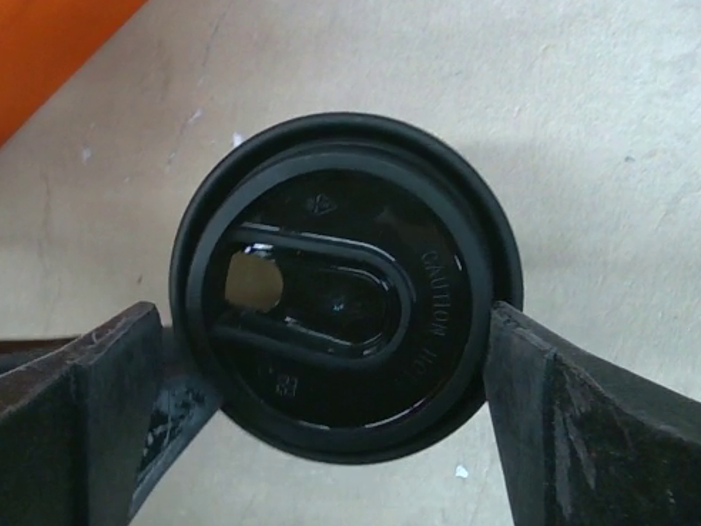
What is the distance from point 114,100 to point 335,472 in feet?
0.615

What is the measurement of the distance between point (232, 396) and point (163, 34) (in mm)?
174

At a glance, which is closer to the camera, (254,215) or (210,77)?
(254,215)

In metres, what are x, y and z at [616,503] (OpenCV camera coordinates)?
(0.035, 0.032, 0.084)

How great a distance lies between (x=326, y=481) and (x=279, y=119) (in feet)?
0.510

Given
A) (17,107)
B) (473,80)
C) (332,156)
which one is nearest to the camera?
(332,156)

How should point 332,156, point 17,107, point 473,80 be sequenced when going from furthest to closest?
point 17,107
point 473,80
point 332,156

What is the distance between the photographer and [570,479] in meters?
0.099

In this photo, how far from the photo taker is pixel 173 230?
0.267 metres

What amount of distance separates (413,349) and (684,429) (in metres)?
0.077

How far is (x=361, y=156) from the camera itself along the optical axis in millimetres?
142

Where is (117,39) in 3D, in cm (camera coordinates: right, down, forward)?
(-10.1, -9.7, 26.1)

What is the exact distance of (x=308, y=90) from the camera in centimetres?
25.0

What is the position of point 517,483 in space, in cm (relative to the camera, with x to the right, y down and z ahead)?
(3.3, 4.4, 12.5)

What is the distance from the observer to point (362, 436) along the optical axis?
0.151 metres

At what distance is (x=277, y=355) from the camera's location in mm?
151

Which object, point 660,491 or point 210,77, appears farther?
point 210,77

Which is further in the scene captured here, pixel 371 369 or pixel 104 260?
pixel 104 260

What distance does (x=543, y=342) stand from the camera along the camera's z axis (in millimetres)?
116

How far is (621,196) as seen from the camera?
0.235 meters

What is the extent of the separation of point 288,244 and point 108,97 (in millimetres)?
163

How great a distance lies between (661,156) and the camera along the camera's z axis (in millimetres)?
231

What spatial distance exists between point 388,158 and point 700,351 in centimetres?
16.4
